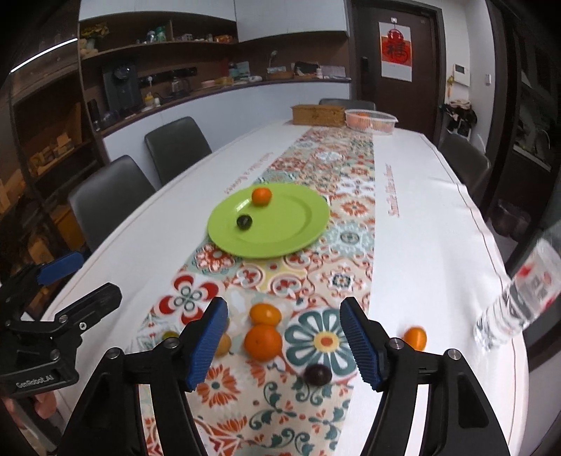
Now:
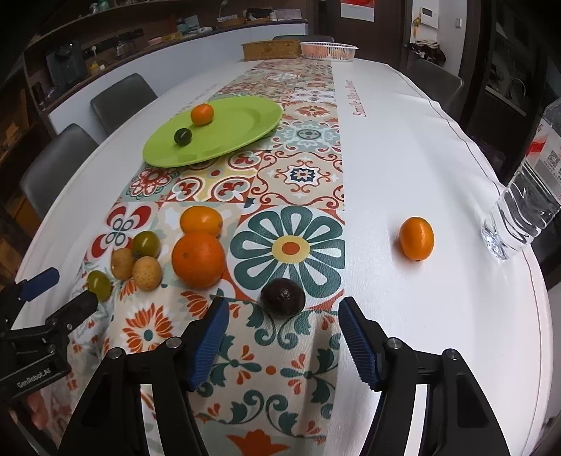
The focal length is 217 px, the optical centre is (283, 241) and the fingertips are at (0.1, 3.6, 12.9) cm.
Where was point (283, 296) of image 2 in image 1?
[318, 375]
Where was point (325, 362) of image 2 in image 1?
[337, 416]
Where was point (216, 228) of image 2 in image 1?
[276, 322]
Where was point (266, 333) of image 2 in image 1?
[303, 394]
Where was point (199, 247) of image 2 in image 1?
[266, 336]
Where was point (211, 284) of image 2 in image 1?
[270, 360]
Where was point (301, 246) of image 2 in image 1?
[334, 340]
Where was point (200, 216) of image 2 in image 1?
[266, 312]
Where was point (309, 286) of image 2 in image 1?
[335, 368]
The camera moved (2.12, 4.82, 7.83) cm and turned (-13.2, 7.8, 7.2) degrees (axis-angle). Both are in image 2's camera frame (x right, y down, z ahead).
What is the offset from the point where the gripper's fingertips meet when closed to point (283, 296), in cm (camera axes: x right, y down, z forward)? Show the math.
In image 1: (318, 375)
Lens distortion: too large to triangulate
Depth ≈ 12.8 cm
Right of the camera = (x − centre x) × depth ÷ focal length = (283 − 283) × 12.8 ÷ 217 = 0.0 cm
Down from the camera = (y − centre y) × depth ÷ focal length = (296 − 241) × 12.8 ÷ 217 = 3.2 cm
Offset = (right, down, depth) − fingertips = (0.0, 3.2, 12.8) − (0.1, 3.6, 12.9) = (-0.1, -0.4, -0.1) cm
If I closed now, would that point be between the fingertips? yes
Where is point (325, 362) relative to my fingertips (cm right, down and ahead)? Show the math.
In image 1: (337, 416)
Lens distortion: too large to triangulate
Depth ≈ 12.0 cm
Right of the camera ≈ 2.6 cm
Down from the camera ≈ 7.7 cm
Offset = (right, down, depth) − fingertips = (2.6, 7.7, 12.0) − (0.1, 3.6, 12.9) = (2.5, 4.1, -0.9) cm
If I closed now, would that point be between the fingertips? no
